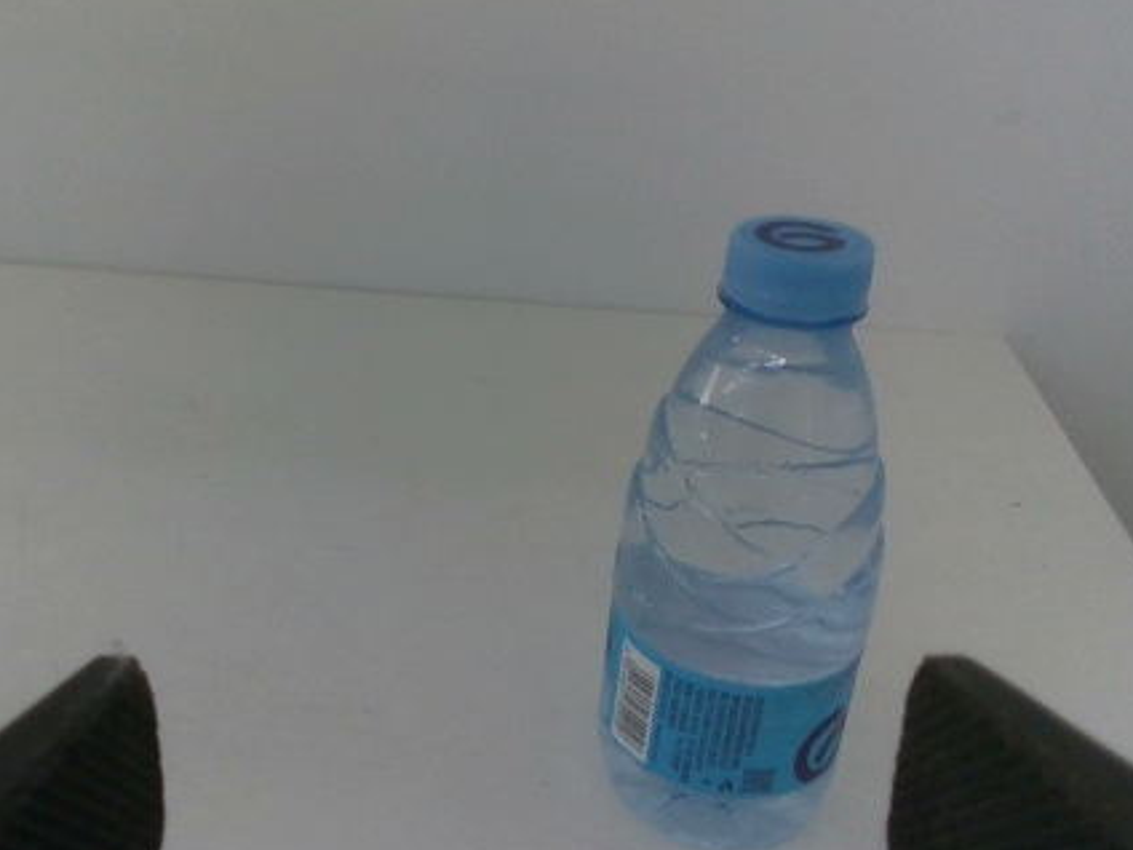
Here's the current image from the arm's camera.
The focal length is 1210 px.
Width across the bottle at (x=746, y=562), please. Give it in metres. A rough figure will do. Around 0.06 m across.
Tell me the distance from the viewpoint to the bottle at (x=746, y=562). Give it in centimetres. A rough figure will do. Depth: 27 cm.
